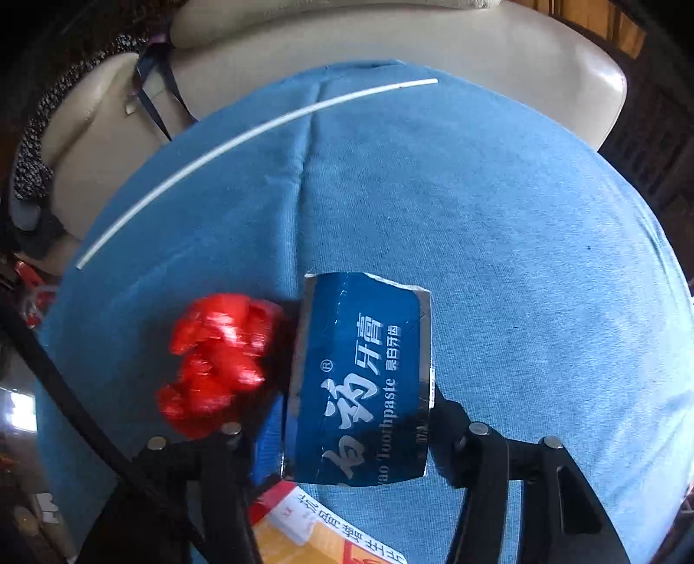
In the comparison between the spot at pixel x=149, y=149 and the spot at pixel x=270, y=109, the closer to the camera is the spot at pixel x=270, y=109.
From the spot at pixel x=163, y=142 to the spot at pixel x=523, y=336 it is sixty-six centimetres.
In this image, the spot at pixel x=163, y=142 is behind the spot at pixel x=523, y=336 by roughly twenty-three centimetres.
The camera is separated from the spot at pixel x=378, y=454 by nine centimetres.
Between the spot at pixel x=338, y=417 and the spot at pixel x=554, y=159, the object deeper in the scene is the spot at pixel x=554, y=159.
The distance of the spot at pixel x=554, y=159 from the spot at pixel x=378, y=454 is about thirty-four centimetres.
